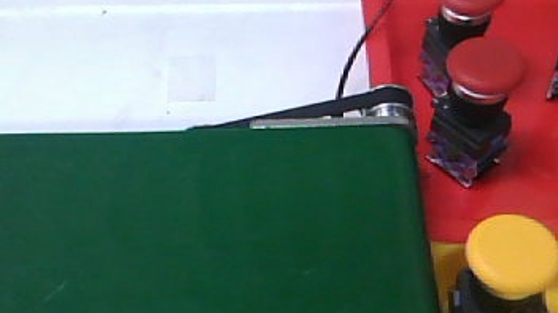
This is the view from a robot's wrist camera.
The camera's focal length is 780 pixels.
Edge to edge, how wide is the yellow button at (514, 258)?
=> It measures about 3.6 cm.
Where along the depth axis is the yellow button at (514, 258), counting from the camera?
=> 31.3 cm from the camera.
